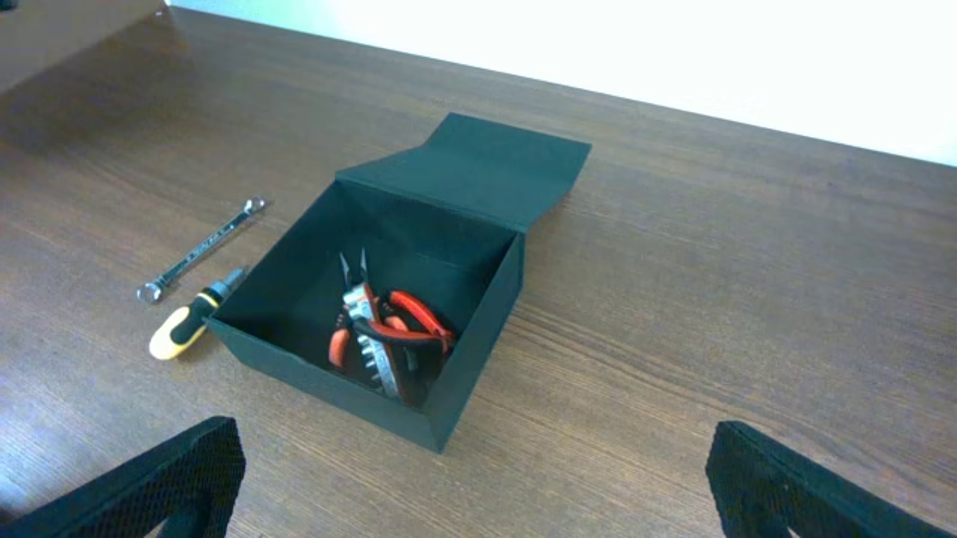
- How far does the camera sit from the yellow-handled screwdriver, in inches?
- Roughly 17.3 inches.
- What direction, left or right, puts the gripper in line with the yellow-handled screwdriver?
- Left!
